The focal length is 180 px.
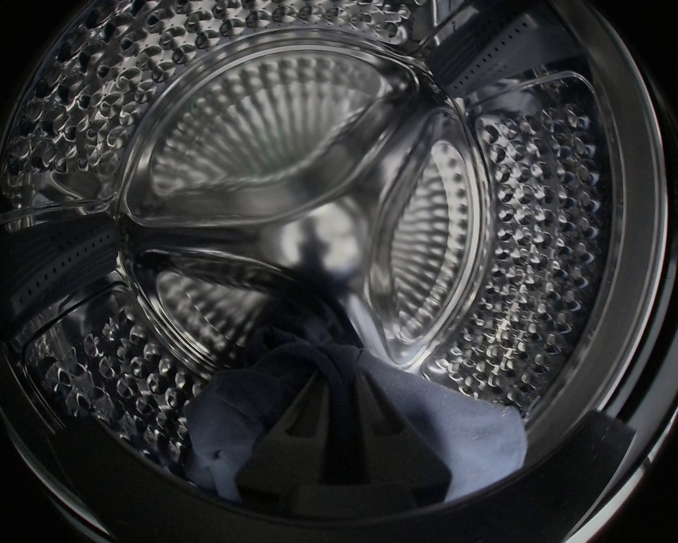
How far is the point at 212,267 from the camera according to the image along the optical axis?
16.9 centimetres

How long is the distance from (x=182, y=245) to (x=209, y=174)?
79 mm

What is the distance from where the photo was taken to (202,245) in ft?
0.522

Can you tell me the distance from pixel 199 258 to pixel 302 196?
0.127 metres

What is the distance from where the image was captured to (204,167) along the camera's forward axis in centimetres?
13.8

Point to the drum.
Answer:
(283, 134)

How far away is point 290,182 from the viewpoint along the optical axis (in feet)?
0.493

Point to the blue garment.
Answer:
[466,432]

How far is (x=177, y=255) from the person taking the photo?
0.158 m

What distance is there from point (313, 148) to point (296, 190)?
4.5 centimetres

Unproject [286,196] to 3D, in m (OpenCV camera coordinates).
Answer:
(-0.047, -0.066, 0.153)

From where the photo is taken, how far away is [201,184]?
14.3 cm

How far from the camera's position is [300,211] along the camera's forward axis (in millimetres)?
154

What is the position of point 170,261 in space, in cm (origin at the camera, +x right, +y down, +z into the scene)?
(-18.8, -1.0, 15.9)

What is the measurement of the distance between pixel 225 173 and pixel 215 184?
0.052 ft

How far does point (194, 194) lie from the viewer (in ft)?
0.476
